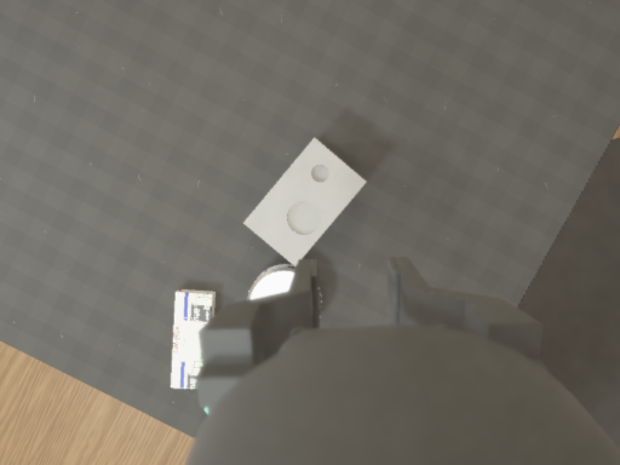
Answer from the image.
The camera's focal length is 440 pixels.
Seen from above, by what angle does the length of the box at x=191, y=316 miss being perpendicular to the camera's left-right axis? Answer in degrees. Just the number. 0
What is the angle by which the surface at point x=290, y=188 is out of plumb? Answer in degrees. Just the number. 90
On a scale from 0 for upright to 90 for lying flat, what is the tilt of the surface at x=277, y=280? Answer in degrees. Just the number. 90
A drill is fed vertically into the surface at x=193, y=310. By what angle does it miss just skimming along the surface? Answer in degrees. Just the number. 90
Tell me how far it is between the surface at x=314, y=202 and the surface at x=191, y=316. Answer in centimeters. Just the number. 19.9
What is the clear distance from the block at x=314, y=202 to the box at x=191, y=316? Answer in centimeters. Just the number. 9.3
